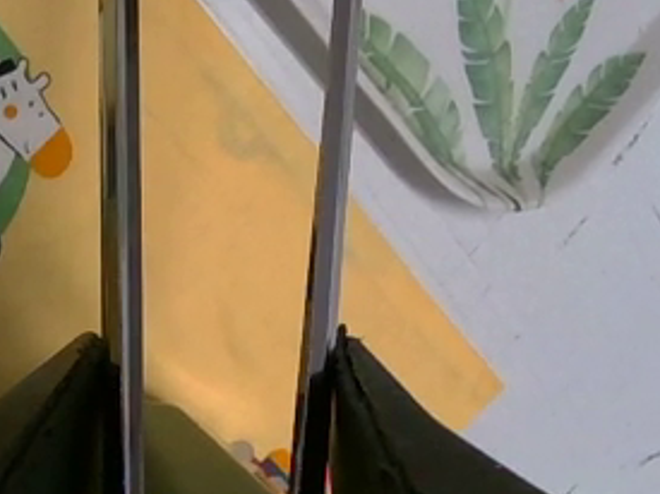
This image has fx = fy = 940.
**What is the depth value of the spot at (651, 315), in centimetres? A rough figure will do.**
I'd estimate 37 centimetres.

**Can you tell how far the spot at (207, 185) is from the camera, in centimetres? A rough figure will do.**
27 centimetres.

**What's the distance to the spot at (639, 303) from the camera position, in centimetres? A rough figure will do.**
Roughly 36 centimetres.

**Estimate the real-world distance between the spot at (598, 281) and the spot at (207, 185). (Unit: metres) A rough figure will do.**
About 0.16 metres apart.

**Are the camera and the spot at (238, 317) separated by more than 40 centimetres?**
no

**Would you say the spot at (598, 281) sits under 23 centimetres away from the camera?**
no

